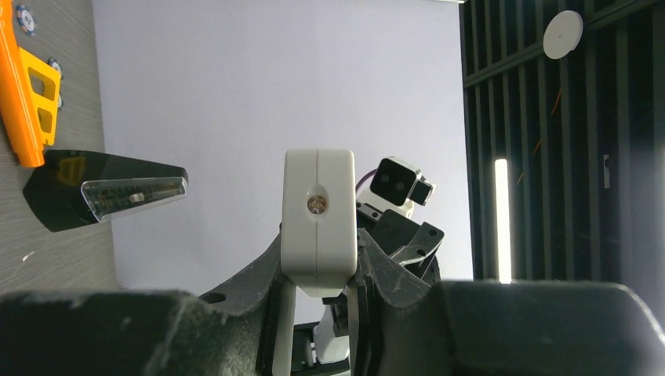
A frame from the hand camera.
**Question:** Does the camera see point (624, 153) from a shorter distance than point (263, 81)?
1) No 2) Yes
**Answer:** 1) No

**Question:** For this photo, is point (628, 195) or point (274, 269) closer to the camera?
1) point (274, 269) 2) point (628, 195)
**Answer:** 1) point (274, 269)

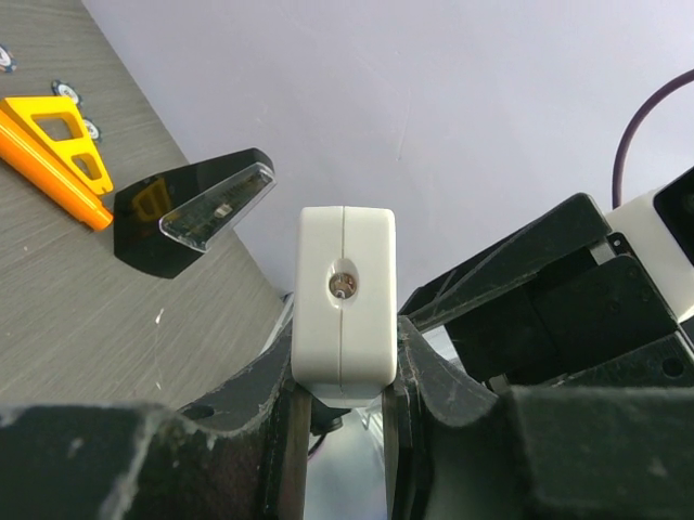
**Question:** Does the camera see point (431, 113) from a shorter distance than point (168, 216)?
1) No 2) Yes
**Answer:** 1) No

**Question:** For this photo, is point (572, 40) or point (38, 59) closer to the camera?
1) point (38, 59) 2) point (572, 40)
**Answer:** 1) point (38, 59)

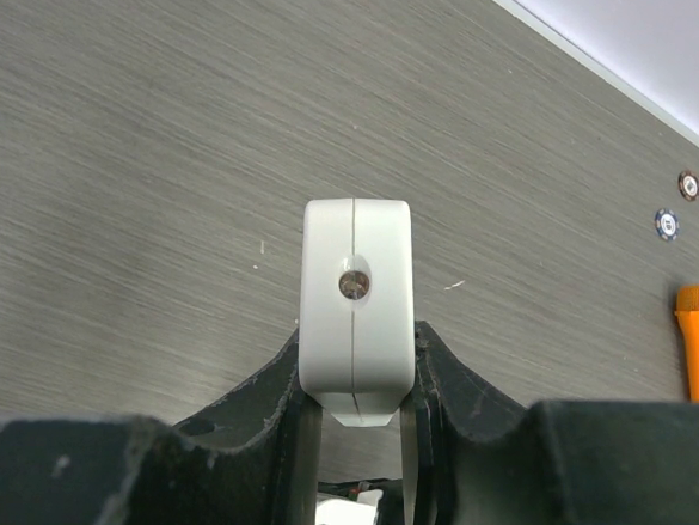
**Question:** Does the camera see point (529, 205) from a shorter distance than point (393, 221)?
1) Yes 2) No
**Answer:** 2) No

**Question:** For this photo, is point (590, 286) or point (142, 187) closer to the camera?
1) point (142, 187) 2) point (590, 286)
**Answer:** 1) point (142, 187)

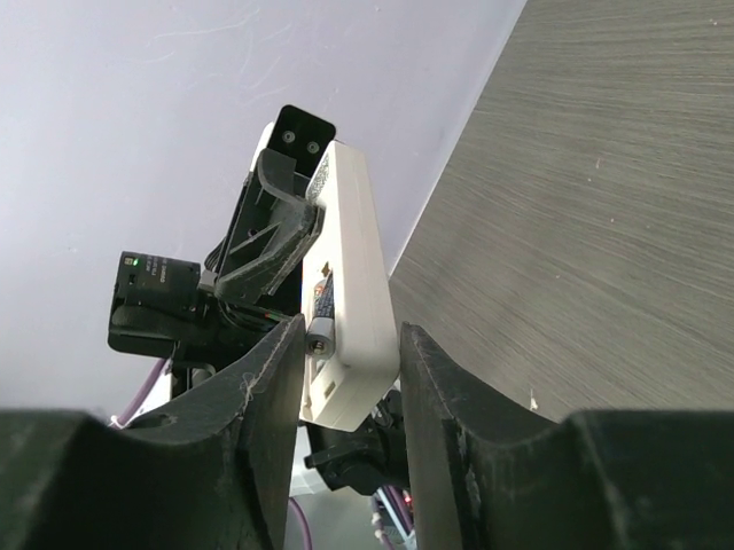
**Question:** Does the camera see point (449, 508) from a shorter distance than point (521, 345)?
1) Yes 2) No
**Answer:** 1) Yes

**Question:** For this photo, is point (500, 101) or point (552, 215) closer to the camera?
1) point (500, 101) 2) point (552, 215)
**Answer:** 2) point (552, 215)

